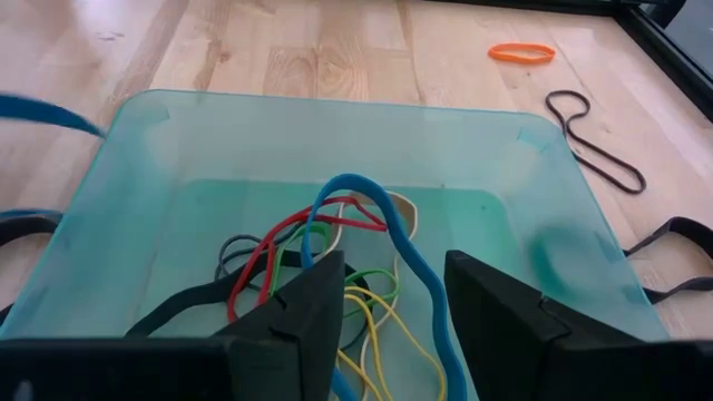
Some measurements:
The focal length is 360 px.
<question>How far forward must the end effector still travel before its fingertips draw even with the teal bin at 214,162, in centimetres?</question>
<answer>About 14.0 centimetres</answer>
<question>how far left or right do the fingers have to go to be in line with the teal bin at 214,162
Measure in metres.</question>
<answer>0.107 metres to the left</answer>
